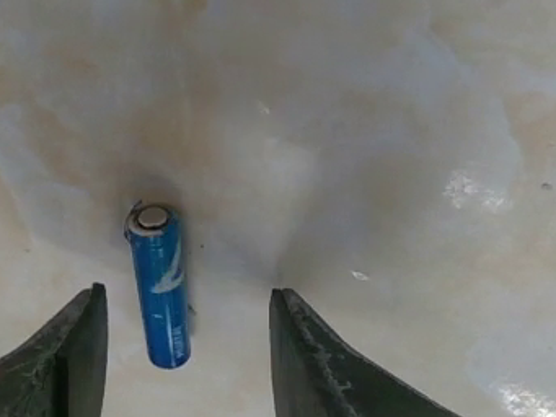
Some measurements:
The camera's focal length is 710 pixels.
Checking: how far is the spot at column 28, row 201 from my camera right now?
roughly 149 mm
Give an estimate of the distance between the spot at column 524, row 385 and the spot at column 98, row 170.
roughly 102 mm
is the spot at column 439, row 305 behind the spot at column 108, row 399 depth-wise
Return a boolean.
false
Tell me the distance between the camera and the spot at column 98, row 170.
roughly 140 mm
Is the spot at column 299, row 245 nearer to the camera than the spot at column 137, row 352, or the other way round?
the spot at column 299, row 245
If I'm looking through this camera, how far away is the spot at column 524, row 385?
roughly 159 mm
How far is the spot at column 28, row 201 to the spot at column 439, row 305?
roughly 89 mm
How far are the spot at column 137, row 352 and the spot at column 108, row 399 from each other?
roughly 26 mm
